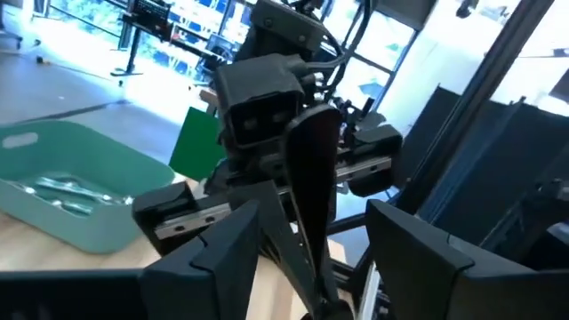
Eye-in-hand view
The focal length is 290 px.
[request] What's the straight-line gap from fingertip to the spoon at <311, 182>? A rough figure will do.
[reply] 0.02m
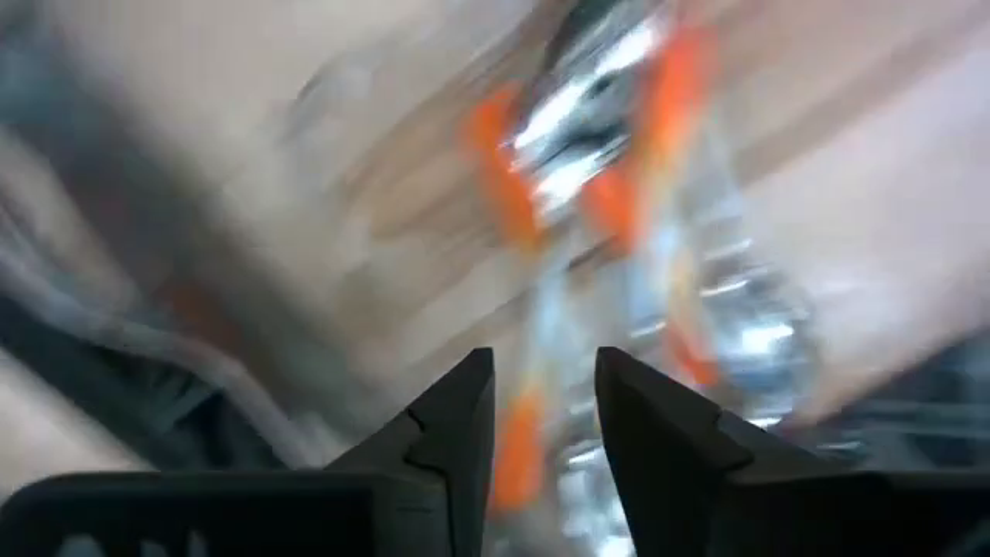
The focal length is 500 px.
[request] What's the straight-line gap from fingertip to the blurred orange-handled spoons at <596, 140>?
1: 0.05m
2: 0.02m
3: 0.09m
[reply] 3: 0.09m
